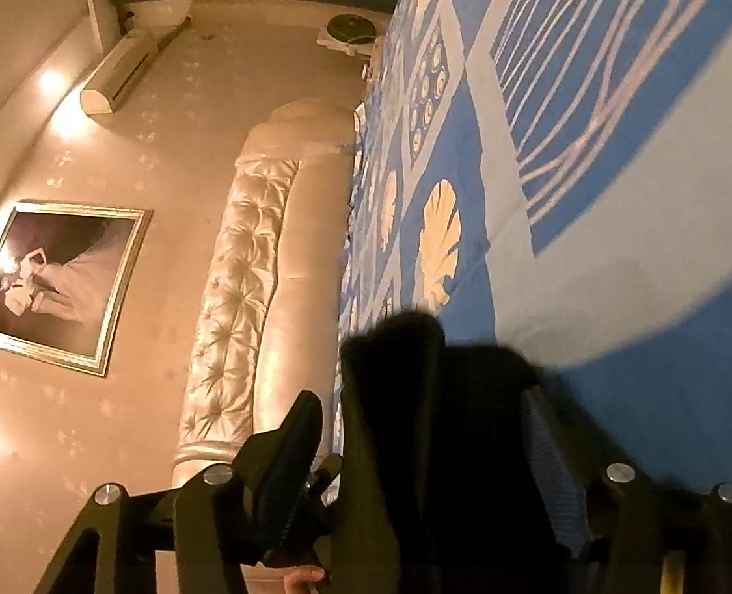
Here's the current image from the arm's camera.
(1) Compute the depth difference, the surface at <99, 262> minus the surface at <494, 91>. Round it. Tell me briefly.
Solution: Roughly 1.5 metres.
(2) Which is nearer in depth, the surface at <256, 190> or the surface at <557, 258>? Tell me briefly.
Solution: The surface at <557, 258> is nearer.
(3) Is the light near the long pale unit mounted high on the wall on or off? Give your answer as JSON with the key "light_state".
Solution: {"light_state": "on"}
(4) I want to know how far the surface at <280, 128> is from the camera. Round it. Tell me briefly.
Solution: I'd estimate 1.8 metres.
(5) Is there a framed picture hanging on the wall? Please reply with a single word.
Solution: Yes
(6) Which of the bedspread at <681, 134> and the tufted cream headboard at <239, 290> is at the greater distance from the camera? Tell me briefly.
Solution: Probably the tufted cream headboard.
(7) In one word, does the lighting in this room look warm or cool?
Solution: Warm
